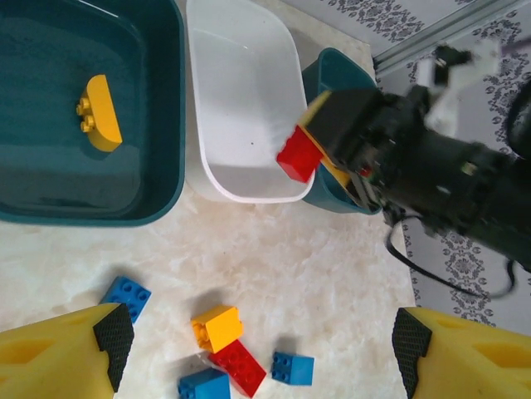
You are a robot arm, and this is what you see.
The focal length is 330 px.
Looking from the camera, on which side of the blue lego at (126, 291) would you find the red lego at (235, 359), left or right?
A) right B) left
A
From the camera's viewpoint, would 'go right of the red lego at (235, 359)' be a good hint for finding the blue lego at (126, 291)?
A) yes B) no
B
